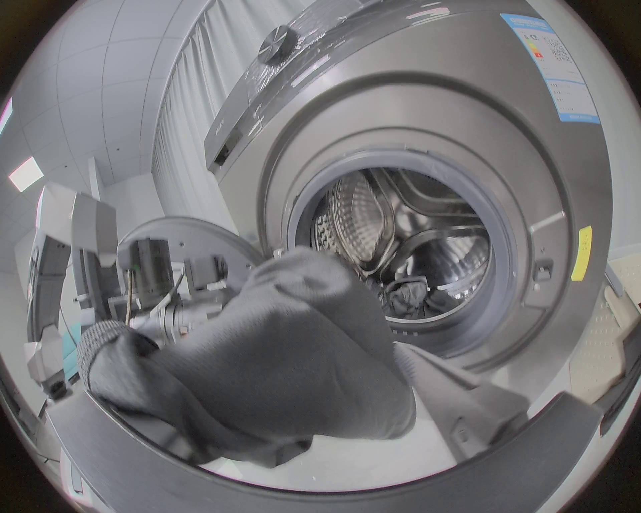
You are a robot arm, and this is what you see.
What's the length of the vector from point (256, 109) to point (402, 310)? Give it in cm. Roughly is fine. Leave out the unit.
48

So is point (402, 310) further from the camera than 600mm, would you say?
No.

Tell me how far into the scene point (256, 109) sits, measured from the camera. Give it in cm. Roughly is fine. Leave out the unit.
19

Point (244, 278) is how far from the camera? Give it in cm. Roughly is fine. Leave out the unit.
30

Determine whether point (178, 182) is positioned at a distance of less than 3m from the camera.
Yes.

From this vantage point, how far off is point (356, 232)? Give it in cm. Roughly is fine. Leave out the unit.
55

